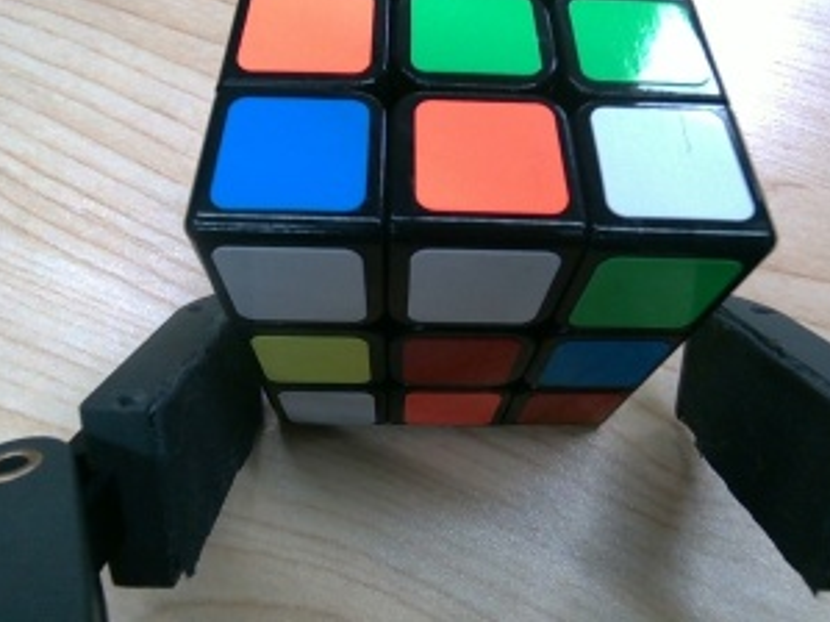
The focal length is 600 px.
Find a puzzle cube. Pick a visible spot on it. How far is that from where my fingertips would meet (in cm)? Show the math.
Where the fingertips would meet: pixel (467, 335), depth: about 11.2 cm
Puzzle cube: pixel (473, 176), depth: about 5.3 cm
Forward = object depth - fingertip depth = 5.3 - 11.2 = -5.9 cm
Right of the fingertips: about -0.4 cm
Down from the fingertips: about -1.8 cm
Distance = sqrt(forward^2 + right^2 + down^2) = sqrt((-5.9)^2 + (-0.4)^2 + (-1.8)^2) = 6.2 cm
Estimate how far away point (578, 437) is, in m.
0.104
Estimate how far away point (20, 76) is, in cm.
14.5
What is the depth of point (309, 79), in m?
0.058
